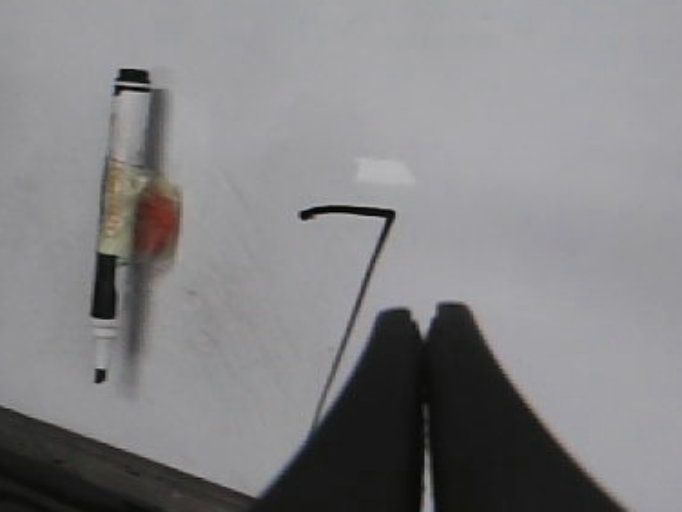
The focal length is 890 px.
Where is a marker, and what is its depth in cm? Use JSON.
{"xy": [127, 177], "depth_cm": 38.6}
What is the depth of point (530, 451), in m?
0.079
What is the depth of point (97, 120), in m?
0.429
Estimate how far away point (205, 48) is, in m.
0.397
